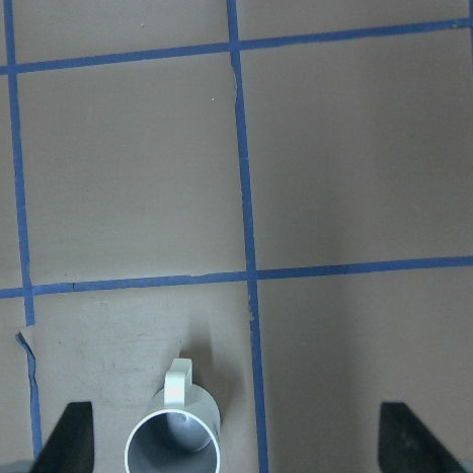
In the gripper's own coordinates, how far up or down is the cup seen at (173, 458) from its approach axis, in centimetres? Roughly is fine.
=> Move the gripper 19 centimetres down.
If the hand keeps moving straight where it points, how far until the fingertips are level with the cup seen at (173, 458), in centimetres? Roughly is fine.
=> 29 centimetres from the fingertips.
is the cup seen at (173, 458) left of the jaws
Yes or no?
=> Yes
